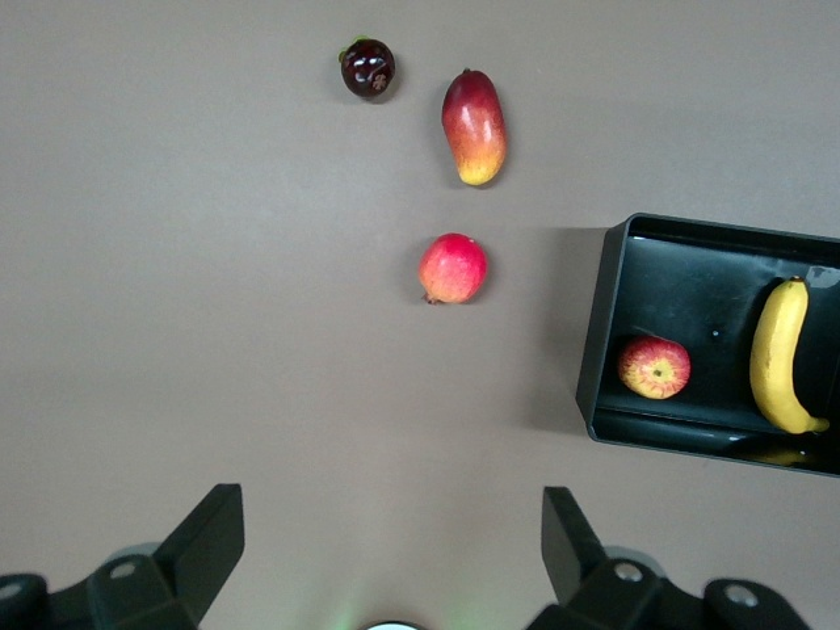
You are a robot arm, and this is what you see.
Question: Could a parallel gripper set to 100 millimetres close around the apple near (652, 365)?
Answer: yep

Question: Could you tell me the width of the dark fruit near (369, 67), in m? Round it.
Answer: 0.06 metres

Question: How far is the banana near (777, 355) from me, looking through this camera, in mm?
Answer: 573 millimetres

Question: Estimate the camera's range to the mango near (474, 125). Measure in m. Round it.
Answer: 0.55 metres

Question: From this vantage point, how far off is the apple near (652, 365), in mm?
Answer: 558 millimetres

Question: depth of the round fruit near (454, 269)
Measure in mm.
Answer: 555 millimetres

